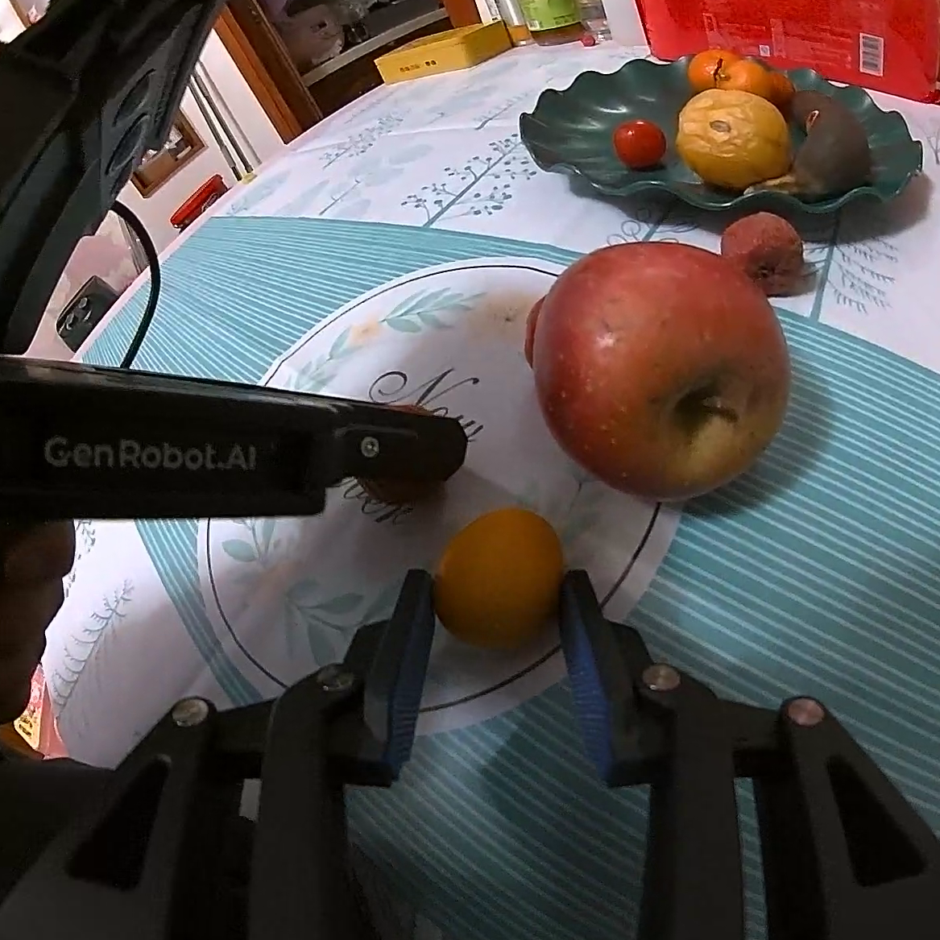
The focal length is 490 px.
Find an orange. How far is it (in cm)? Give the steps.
Position in the image: (500, 571)
Endpoints: (486, 647), (511, 507)
Apparent size = √((511 − 486)² + (647 − 507)²) = 142 px
True size ≈ 3.4 cm
Distance = focal length × true size / apparent size = 490 × 3.4 / 142 = 11.7 cm
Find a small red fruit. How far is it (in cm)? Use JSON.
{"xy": [639, 142], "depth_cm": 20.5}
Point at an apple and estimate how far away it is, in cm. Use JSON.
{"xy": [656, 353], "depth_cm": 9.1}
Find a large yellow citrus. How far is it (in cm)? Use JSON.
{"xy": [733, 135], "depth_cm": 15.8}
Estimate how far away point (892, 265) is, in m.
0.148
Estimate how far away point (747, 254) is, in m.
0.147
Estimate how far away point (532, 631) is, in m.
0.110
